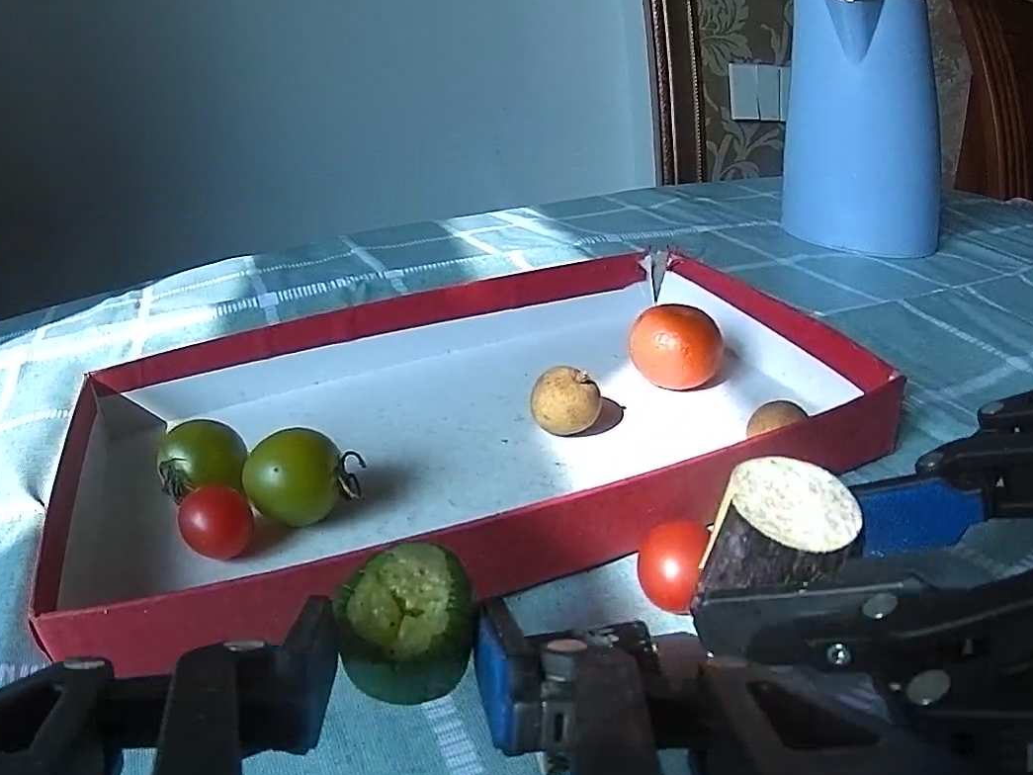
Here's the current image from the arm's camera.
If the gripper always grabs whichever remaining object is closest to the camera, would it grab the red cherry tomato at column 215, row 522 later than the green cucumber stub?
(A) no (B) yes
(B) yes
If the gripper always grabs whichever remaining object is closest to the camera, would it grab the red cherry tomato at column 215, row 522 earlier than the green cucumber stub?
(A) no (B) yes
(A) no
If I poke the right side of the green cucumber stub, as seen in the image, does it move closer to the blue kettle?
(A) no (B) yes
(A) no
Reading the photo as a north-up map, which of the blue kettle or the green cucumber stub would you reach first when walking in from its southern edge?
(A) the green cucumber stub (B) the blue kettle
(A) the green cucumber stub
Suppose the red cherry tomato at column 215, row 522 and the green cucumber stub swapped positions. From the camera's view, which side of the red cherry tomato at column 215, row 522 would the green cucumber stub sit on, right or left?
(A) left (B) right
(A) left
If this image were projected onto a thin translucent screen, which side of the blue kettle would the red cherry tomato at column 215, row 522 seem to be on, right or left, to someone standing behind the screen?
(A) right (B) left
(A) right
